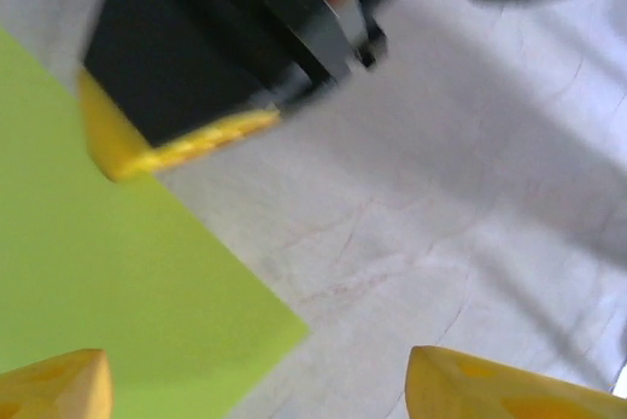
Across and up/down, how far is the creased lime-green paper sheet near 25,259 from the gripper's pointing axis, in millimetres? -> 85 mm to the left, 26 mm down.
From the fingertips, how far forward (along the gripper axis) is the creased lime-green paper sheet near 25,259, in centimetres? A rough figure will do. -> 8 cm.
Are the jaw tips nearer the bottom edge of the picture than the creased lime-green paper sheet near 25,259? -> Yes.
